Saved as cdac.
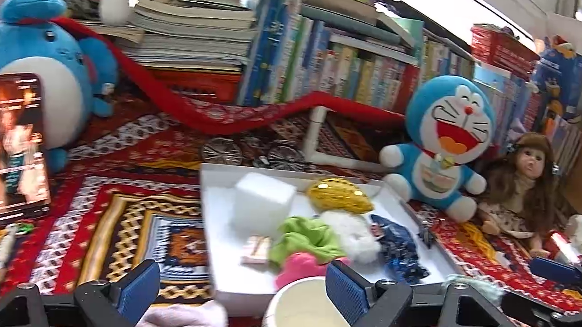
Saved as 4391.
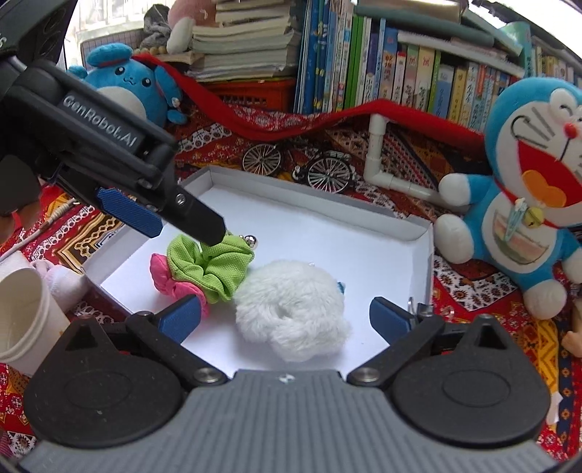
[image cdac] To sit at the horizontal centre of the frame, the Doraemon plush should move left.
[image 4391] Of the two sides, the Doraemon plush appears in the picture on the right.
